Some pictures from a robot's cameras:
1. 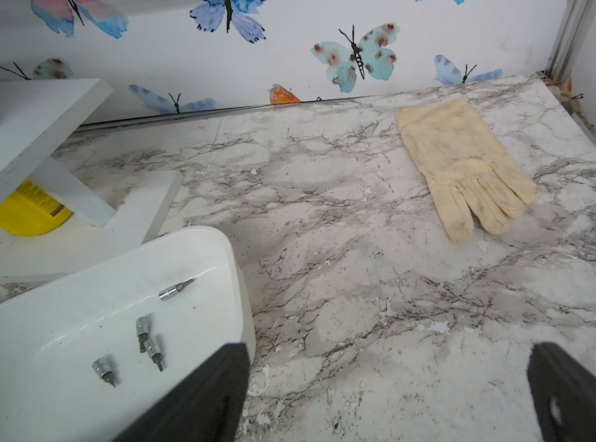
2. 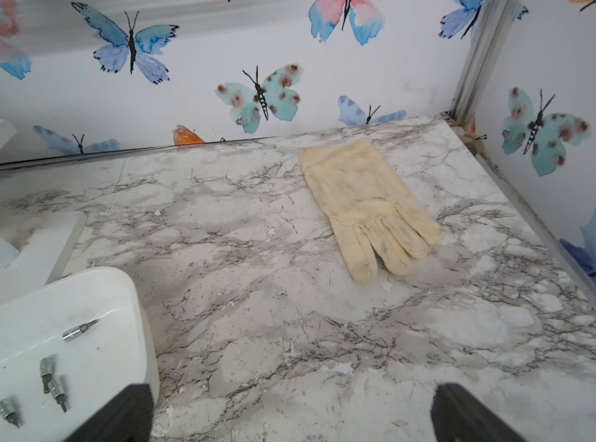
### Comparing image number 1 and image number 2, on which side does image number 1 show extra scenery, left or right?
left

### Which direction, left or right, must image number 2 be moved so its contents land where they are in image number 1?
right

